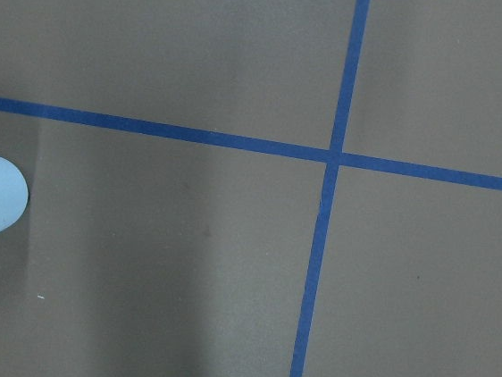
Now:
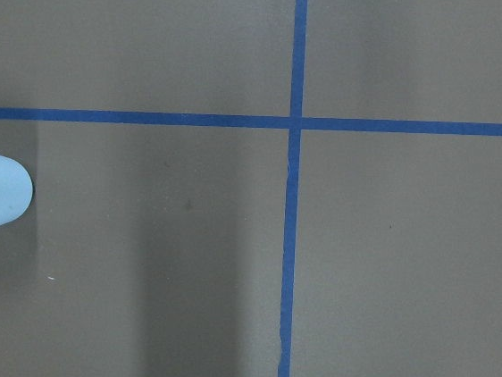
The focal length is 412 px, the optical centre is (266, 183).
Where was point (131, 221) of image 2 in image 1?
[140, 243]
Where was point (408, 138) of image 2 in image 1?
[449, 187]
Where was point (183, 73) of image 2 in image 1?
[217, 87]
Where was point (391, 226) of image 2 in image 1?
[418, 277]
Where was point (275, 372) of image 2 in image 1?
out of view
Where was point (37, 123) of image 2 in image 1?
[38, 121]
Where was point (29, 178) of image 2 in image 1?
[25, 182]
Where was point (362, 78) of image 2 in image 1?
[410, 118]
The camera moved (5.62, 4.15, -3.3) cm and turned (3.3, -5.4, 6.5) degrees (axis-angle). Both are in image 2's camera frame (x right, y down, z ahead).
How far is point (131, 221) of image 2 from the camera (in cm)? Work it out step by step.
Match in image 1: (140, 243)
Lens distortion: small
Corrected for the turn = (140, 243) rotated by (-3.3, 5.4, -6.5) degrees = (189, 277)
Parallax in x = 189 − 131 = 58 px
Pixels from centre = 189 − 266 = -77 px
Depth = (focal length × move right − pixels from centre × move ahead) ÷ parallax = (412 × 5.62 − (-77) × (-3.3)) ÷ 58 = (2315.44 − 254.1) ÷ 58 = 2061.34 ÷ 58 = 35.5 cm
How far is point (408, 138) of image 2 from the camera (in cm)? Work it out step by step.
Match in image 1: (449, 187)
Lens distortion: small
Corrected for the turn = (449, 187) rotated by (-3.3, 5.4, -6.5) degrees = (498, 187)
Parallax in x = 498 − 408 = 90 px
Pixels from centre = 498 − 266 = 232 px
Depth = (focal length × move right − pixels from centre × move ahead) ÷ parallax = (412 × 5.62 − 232 × (-3.3)) ÷ 90 = (2315.44 − (-765.6)) ÷ 90 = 3081.04 ÷ 90 = 34.2 cm
